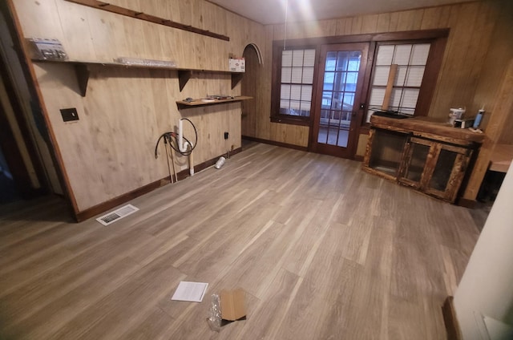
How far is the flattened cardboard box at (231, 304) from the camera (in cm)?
146.6
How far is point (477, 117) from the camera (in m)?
2.629
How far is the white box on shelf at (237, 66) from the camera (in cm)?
380.3
